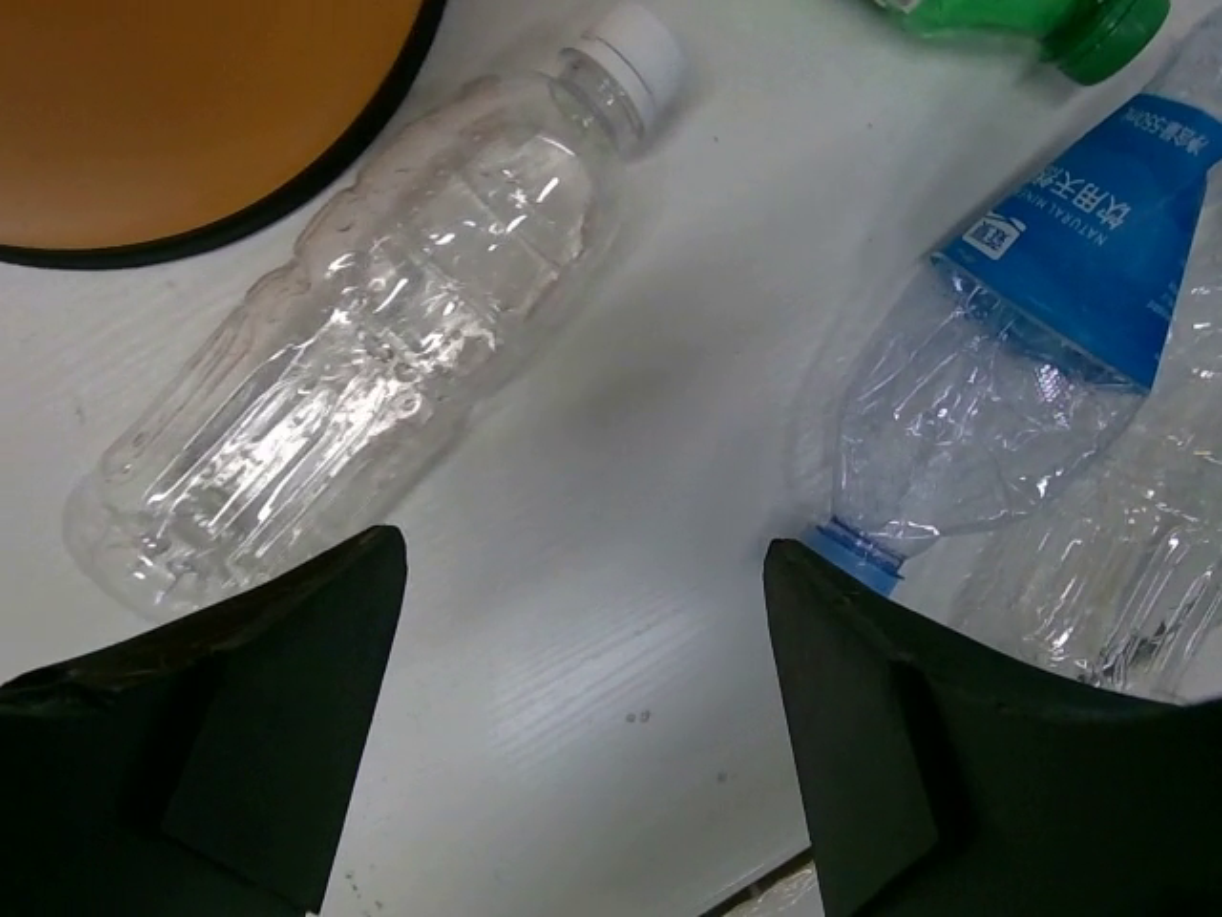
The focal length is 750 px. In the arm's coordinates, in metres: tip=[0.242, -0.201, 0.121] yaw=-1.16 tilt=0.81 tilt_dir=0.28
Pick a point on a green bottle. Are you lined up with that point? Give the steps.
Green bottle: pixel (1089, 37)
Spot straight below the gripper: (550, 489)
Error right in the picture ≈ 0.162 m
Error up in the picture ≈ 0.142 m
Picture right, in the arm's axes = (cos(yaw), sin(yaw)) = (cos(-1.16), sin(-1.16)) = (0.399, -0.917)
Picture up, in the arm's axes = (-sin(yaw), cos(yaw)) = (0.917, 0.399)
Move = error right · picture right + error up · picture up = 0.162 · (0.399, -0.917) + 0.142 · (0.917, 0.399) = (0.195, -0.092) m
New position = tip + move = (0.242, -0.201) + (0.195, -0.092) = (0.437, -0.293) m
Distance to move = √(0.195² + (-0.092)²) = 0.216 m
Lined up (within 0.02 m)? 0.216 ≥ 0.02, so no
